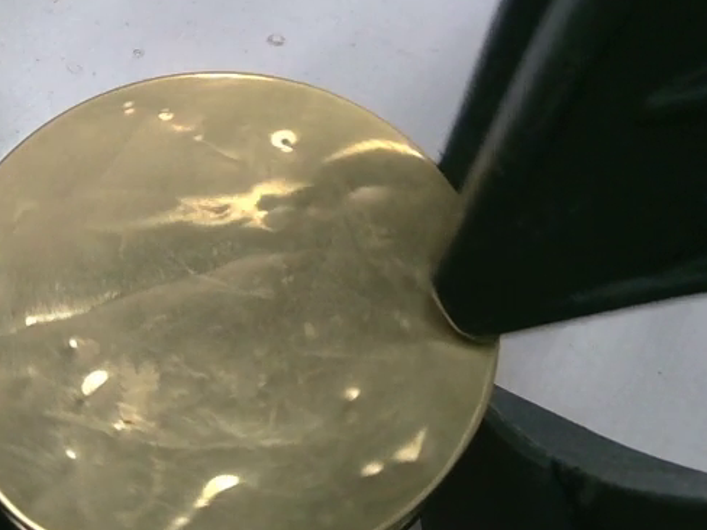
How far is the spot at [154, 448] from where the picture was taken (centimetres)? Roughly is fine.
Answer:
7
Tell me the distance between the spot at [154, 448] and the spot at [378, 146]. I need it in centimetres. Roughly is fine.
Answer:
6
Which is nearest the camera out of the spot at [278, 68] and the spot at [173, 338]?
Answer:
spot at [173, 338]
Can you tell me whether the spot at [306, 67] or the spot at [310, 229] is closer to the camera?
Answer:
spot at [310, 229]
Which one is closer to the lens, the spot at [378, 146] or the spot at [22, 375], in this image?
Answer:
spot at [22, 375]
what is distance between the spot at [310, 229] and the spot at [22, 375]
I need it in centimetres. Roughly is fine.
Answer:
5
